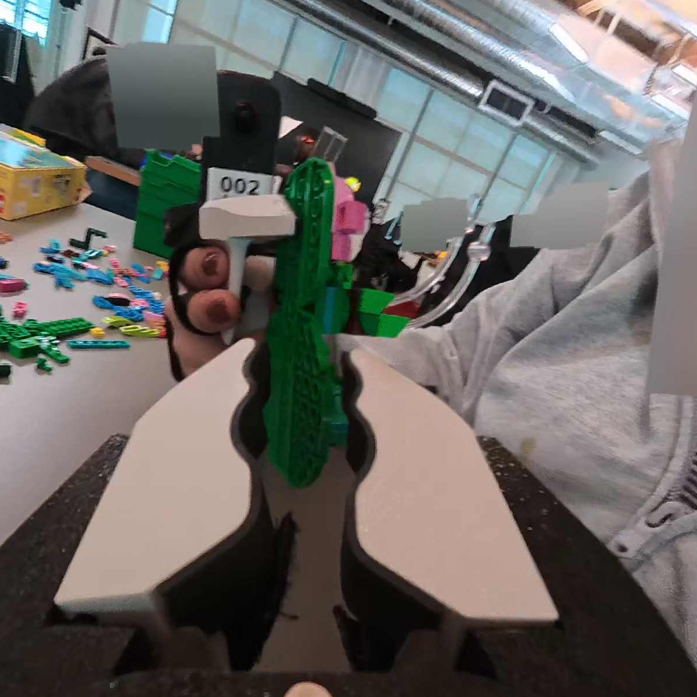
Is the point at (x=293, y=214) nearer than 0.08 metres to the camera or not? no
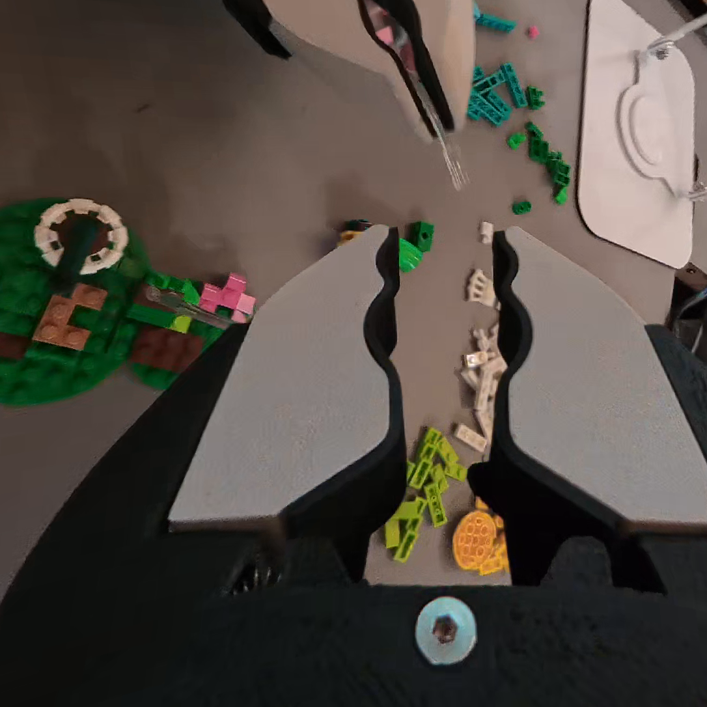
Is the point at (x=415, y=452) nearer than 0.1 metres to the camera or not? no
